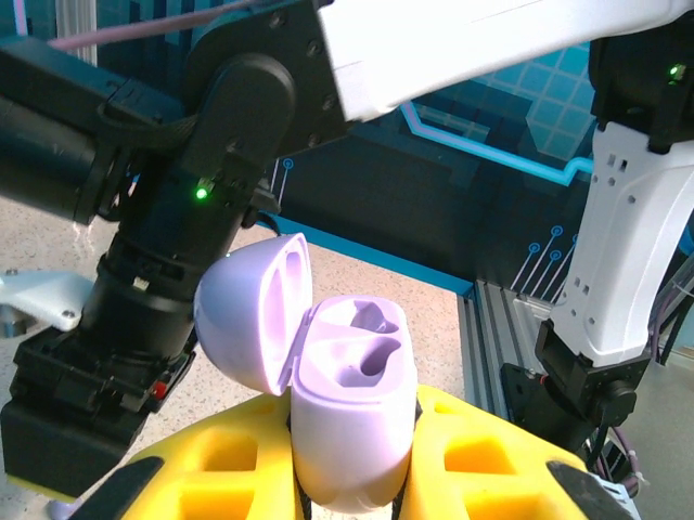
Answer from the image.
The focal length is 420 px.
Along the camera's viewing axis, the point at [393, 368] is 0.068 m out.
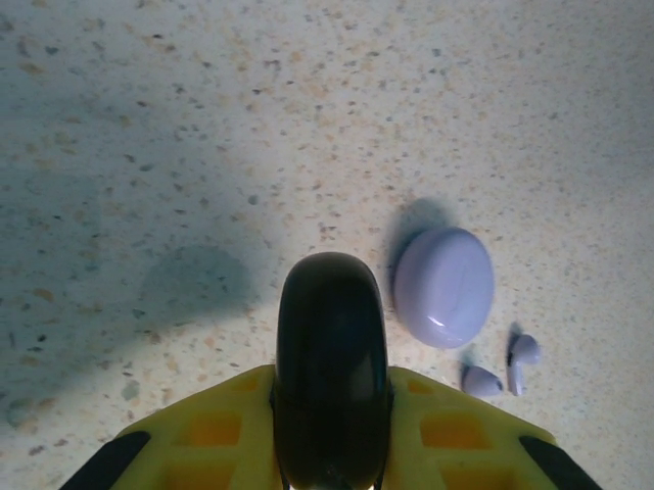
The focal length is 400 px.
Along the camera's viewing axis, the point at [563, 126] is 0.243 m out.
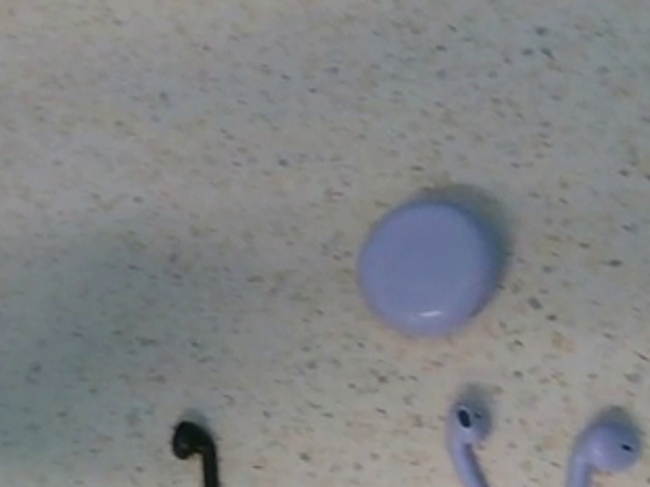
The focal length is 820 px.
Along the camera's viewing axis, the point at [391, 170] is 0.330 m out.
